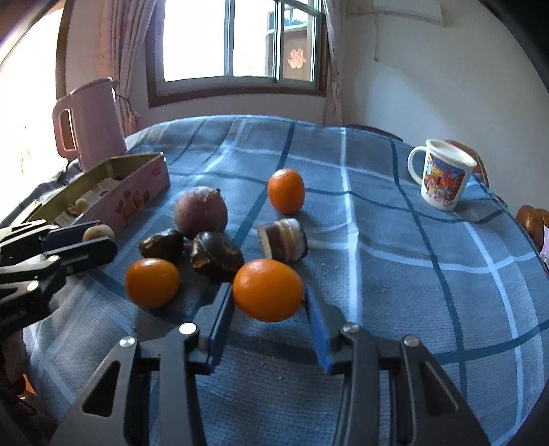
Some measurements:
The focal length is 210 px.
**Question:** Pulled directly away from the camera, would the orange at [267, 290] lead the way ahead of the pink kettle?
**Answer:** no

**Question:** If you removed whichever of the orange at [267, 290] or the pink kettle is further left in the image, which would remain?
**Answer:** the orange

**Question:** If the orange at [267, 290] tows the pink kettle behind it, which way is the pair heading in the image, right or left?
**Answer:** right

**Question:** To make 'the orange at [267, 290] is ___ the camera than the printed white mug' true, which would you put in the blank, closer to or farther from?
**Answer:** closer to

